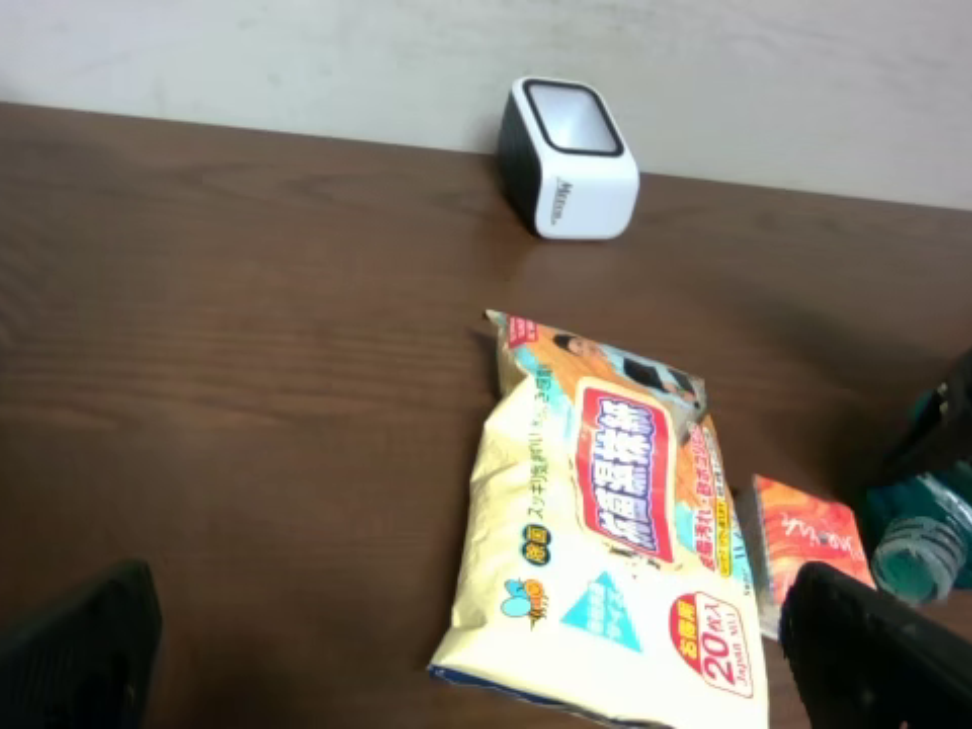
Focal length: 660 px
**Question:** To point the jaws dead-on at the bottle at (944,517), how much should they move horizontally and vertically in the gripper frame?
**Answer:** right: 22.9cm / down: 12.9cm

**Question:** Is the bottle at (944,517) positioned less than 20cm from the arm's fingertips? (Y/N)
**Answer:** N

